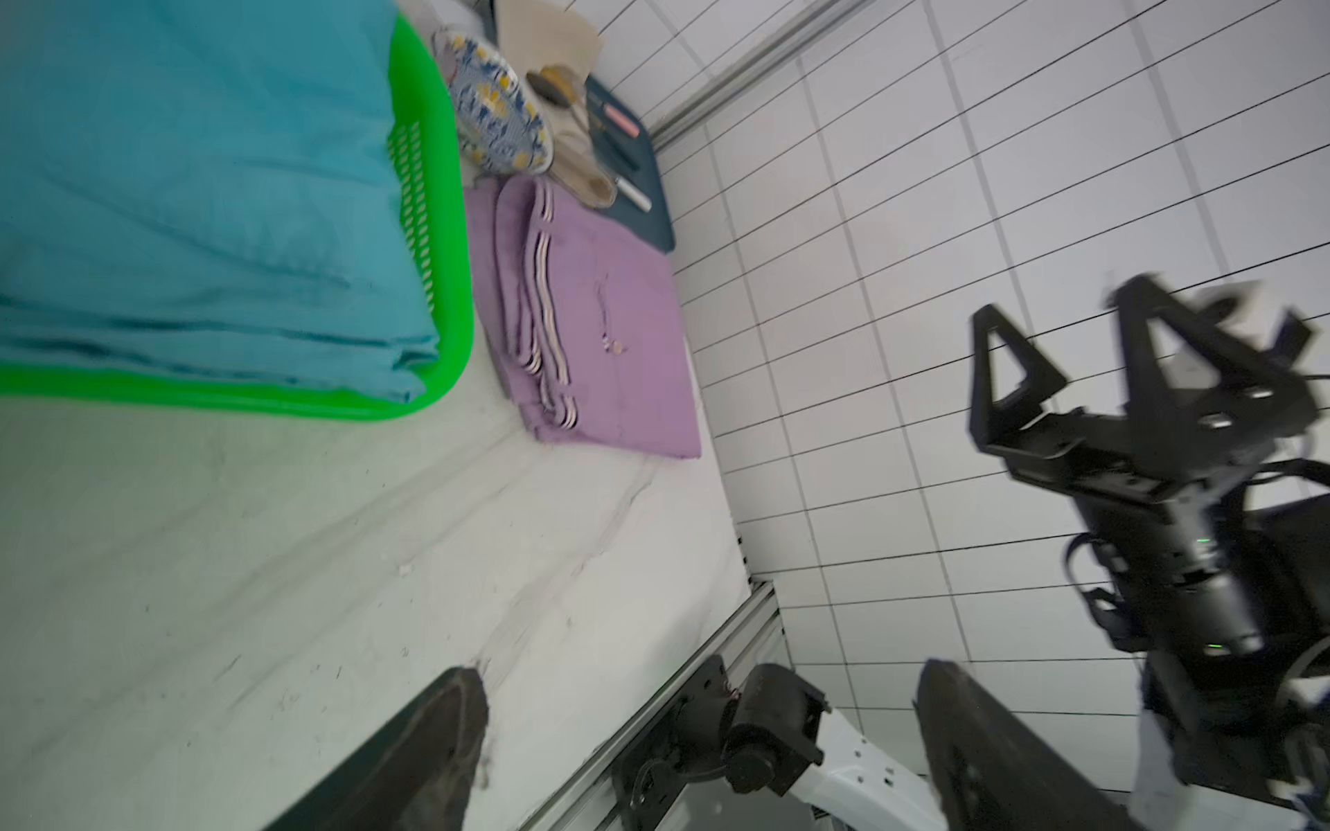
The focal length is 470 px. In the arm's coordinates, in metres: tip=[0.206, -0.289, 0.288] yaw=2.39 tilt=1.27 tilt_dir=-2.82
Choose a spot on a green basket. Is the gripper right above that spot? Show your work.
Green basket: at (422, 140)
Where the gripper would land: (196, 691)
Error right in the picture ~ -0.029 m (measured parallel to the ground, though from here the point appears right of the landing spot)
Error up in the picture ~ 0.290 m
Picture right, in the arm's axes = (cos(yaw), sin(yaw)) = (cos(2.39), sin(2.39)) = (-0.731, 0.683)
Picture up, in the arm's axes = (-sin(yaw), cos(yaw)) = (-0.683, -0.731)
Move = error right * picture right + error up * picture up = -0.029 * (-0.731, 0.683) + 0.290 * (-0.683, -0.731) = (-0.177, -0.232) m
Goal = tip + move = (0.206, -0.289) + (-0.177, -0.232) = (0.029, -0.521) m
Distance to move = sqrt((-0.177)**2 + (-0.232)**2) = 0.292 m
Lined up (within 0.02 m)? 0.292 >= 0.02, so no
